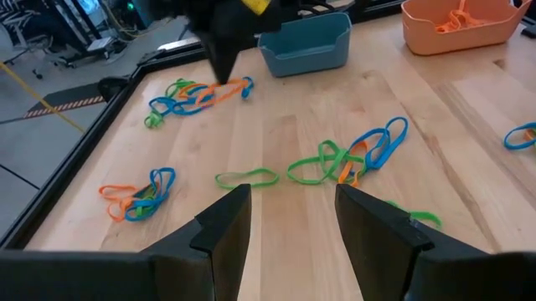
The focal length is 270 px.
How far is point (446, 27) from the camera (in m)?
0.424
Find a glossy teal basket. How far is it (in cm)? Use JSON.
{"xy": [315, 54], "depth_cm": 44.0}
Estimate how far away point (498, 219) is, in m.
0.223
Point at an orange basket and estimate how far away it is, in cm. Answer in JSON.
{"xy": [430, 13], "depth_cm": 45.1}
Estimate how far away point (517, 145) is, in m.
0.264
